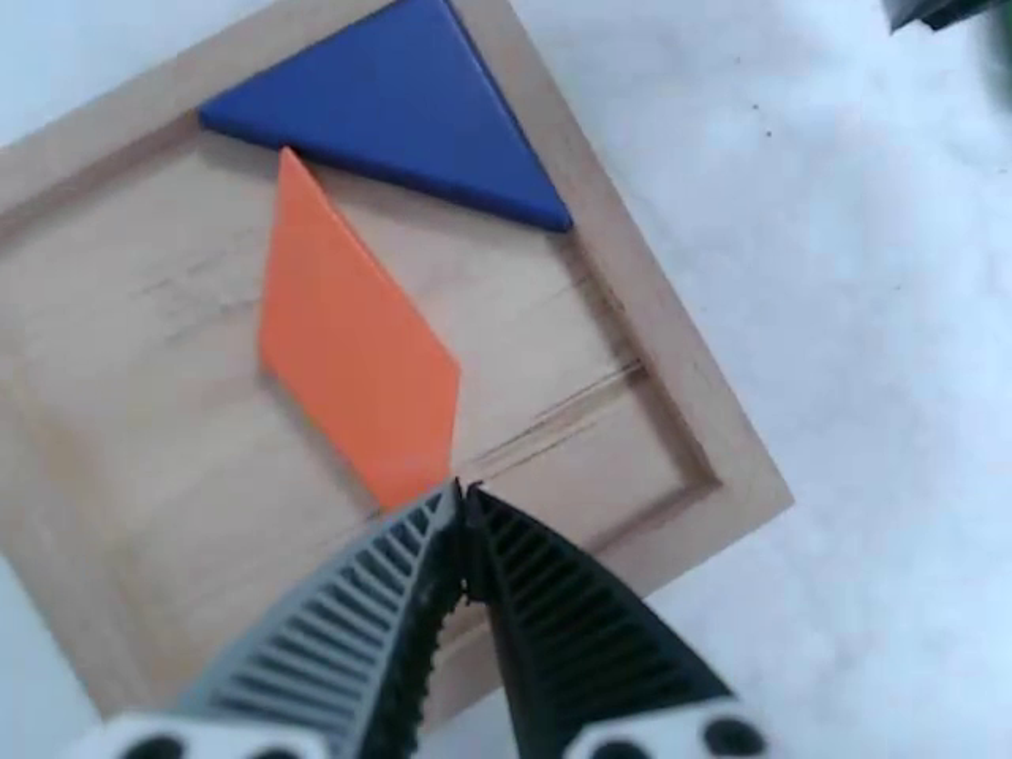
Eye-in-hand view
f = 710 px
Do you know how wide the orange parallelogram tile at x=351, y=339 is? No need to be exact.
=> My estimate is 3 cm.
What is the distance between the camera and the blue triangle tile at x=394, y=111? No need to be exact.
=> 12 cm or so.
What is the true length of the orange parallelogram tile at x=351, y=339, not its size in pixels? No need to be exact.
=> It comes to about 5 cm.
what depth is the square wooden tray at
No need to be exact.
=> I'd estimate 13 cm.
